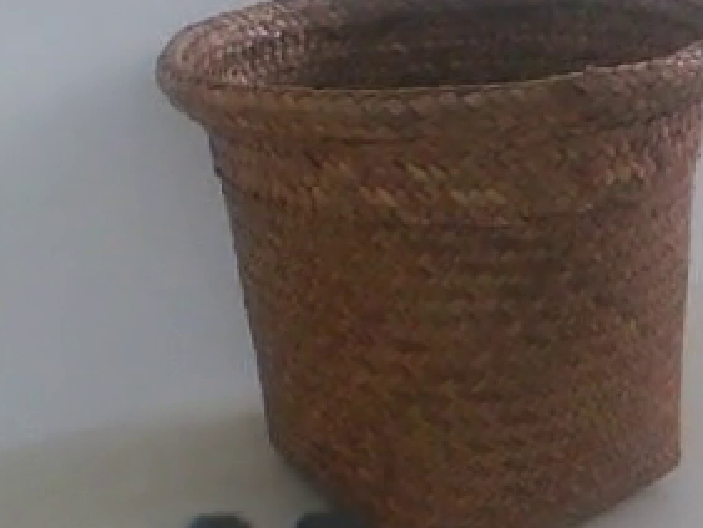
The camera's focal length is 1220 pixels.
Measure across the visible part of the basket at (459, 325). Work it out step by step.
Physical size ≈ 20.3 cm
Opposite edges: (249, 323), (694, 182)
Apparent size = √((694 − 249)² + (323 − 182)²) = 467 px
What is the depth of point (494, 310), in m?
0.477
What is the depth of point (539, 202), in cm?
46.0
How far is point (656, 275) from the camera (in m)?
0.516
